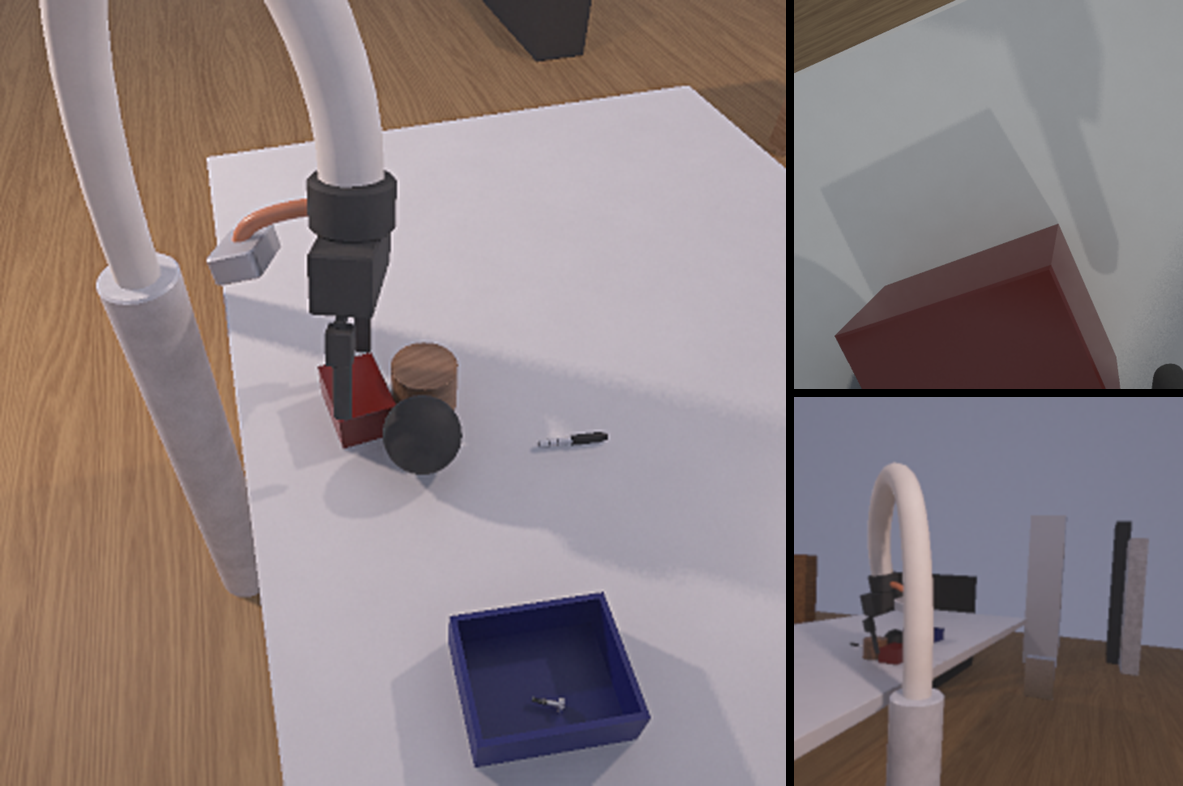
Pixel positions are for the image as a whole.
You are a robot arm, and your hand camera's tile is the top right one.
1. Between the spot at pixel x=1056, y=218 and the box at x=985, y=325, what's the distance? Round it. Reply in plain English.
The distance is about 5 cm.
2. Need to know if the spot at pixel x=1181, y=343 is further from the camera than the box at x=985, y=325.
yes
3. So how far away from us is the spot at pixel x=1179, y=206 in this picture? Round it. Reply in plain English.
Somewhere near 14 cm.
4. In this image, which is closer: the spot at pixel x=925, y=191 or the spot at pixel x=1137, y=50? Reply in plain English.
The nearer one is the spot at pixel x=1137, y=50.
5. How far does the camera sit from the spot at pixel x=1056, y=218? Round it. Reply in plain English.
Approximately 15 cm.
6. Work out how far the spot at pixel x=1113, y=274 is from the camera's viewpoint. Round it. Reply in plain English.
Roughly 15 cm.
